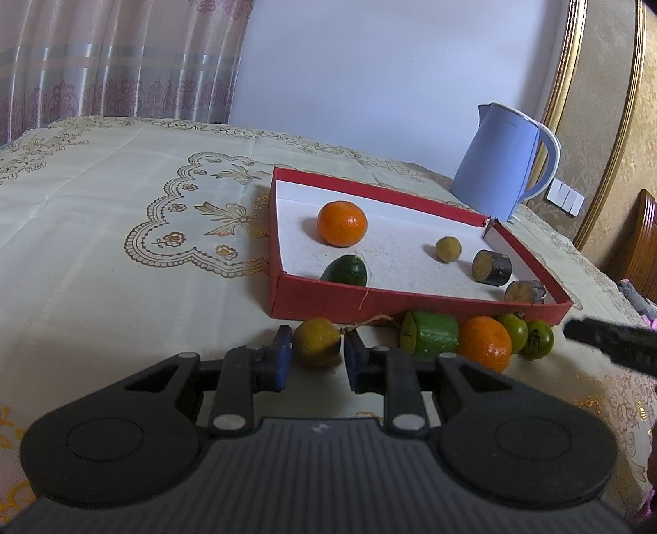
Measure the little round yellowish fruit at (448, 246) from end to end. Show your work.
Real size ≈ 2.8 cm
Edges: (448, 236), (448, 263)
Apparent size = 263 − 236 = 27 px
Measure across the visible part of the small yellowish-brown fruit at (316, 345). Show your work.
Real size ≈ 2.5 cm
Edges: (316, 368), (318, 317)
Apparent size = √((318 − 316)² + (368 − 317)²) = 51 px
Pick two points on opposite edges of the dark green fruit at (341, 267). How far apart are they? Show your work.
Real size ≈ 2.5 cm
Edges: (327, 265), (367, 271)
Apparent size = √((367 − 327)² + (271 − 265)²) = 40 px
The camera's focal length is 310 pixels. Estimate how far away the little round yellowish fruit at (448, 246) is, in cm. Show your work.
Depth = focal length × real size ÷ apparent size = 310 × 2.8 ÷ 27 = 32.1 cm
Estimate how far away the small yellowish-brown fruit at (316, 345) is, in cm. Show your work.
Depth = focal length × real size ÷ apparent size = 310 × 2.5 ÷ 51 = 15.2 cm
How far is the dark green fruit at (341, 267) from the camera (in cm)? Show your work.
Depth = focal length × real size ÷ apparent size = 310 × 2.5 ÷ 40 = 19.4 cm
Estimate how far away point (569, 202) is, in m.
0.852
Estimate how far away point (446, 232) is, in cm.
37.7
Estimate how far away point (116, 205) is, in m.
0.234
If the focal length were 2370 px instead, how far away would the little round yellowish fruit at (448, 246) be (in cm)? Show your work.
Depth = focal length × real size ÷ apparent size = 2370 × 2.8 ÷ 27 = 245.8 cm
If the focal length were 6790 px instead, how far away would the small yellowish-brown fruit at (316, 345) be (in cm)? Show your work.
Depth = focal length × real size ÷ apparent size = 6790 × 2.5 ÷ 51 = 332.8 cm
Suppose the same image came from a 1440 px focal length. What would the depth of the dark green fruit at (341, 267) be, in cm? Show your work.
Depth = focal length × real size ÷ apparent size = 1440 × 2.5 ÷ 40 = 90.0 cm
